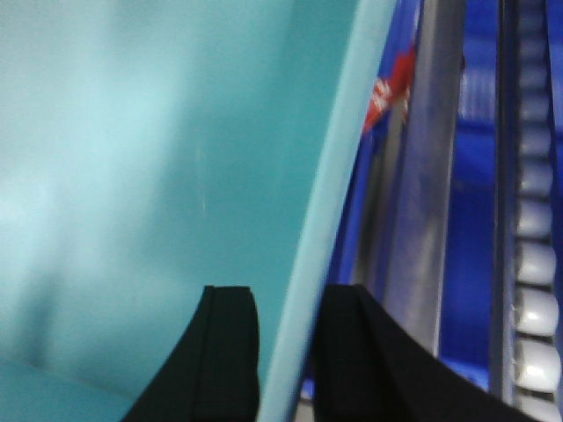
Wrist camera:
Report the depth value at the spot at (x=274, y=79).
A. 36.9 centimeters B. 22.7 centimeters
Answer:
B.
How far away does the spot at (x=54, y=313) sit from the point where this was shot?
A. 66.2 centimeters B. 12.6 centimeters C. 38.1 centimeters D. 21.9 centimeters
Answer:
D.
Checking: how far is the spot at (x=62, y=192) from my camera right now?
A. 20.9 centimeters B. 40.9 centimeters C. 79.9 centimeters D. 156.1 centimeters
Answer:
A.
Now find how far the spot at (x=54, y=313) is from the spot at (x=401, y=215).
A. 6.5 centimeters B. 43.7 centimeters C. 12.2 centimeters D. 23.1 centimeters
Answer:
D.
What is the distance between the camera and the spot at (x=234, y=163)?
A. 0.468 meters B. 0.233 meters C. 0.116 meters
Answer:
B.
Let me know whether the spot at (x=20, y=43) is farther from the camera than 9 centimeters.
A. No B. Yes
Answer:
B.
